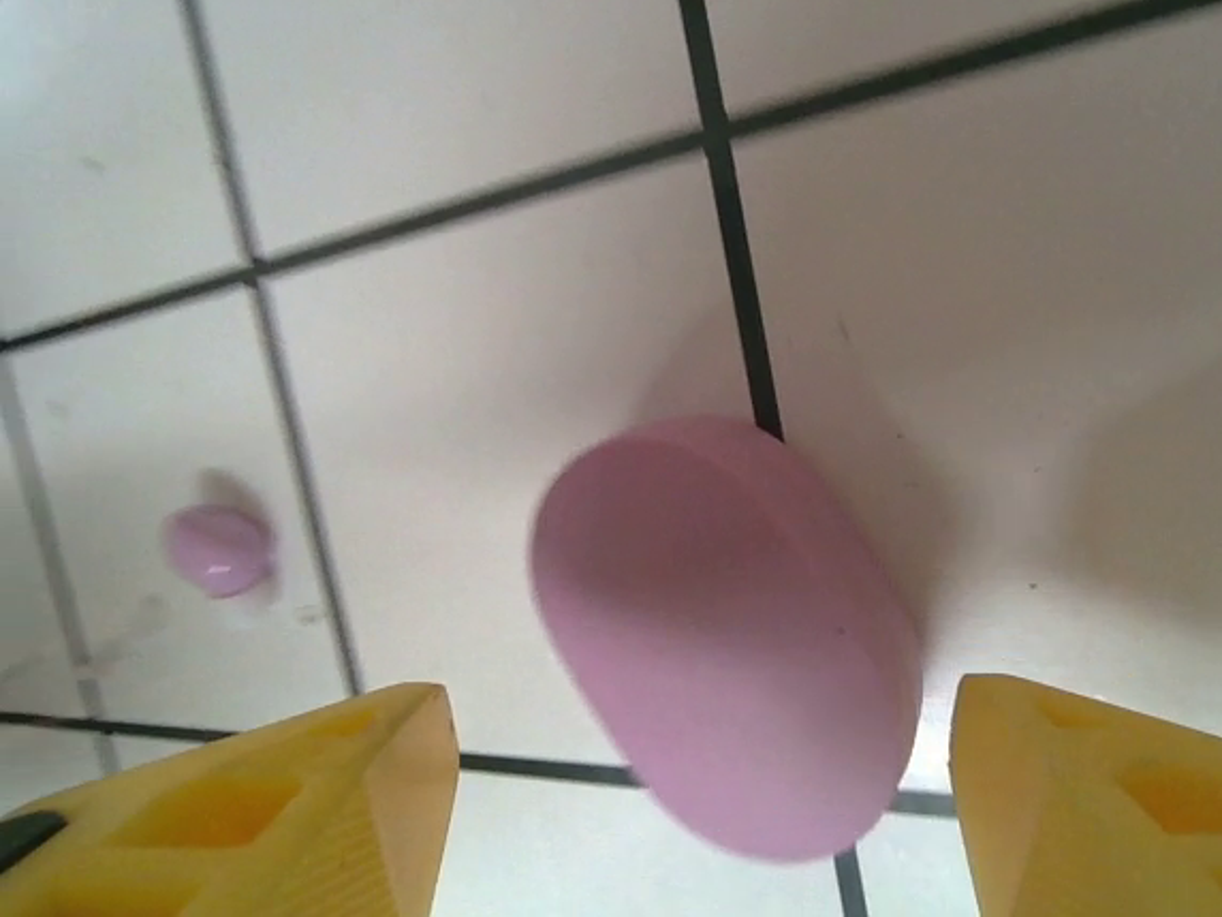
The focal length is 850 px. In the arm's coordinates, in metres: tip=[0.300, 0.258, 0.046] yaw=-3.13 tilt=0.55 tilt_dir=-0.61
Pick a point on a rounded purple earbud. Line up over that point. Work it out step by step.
Rounded purple earbud: pixel (221, 544)
Spot straight below the gripper: (750, 672)
Offset right in the picture ≈ -0.119 m
Offset up in the picture ≈ -0.001 m
Picture right, in the arm's axes = (cos(yaw), sin(yaw)) = (cos(-3.13), sin(-3.13)) = (-1.000, -0.012)
Picture up, in the arm's axes = (-sin(yaw), cos(yaw)) = (0.012, -1.000)
Move = offset right × picture right + offset up × picture up = -0.119 × (-1.000, -0.012) + (-0.001) × (0.012, -1.000) = (0.119, 0.002) m
New position = tip + move = (0.300, 0.258) + (0.119, 0.002) = (0.419, 0.260) m
Length of the move = √(0.119² + 0.002²) = 0.119 m
Lined up already (within 0.02 m)? 0.119 ≥ 0.02, so no
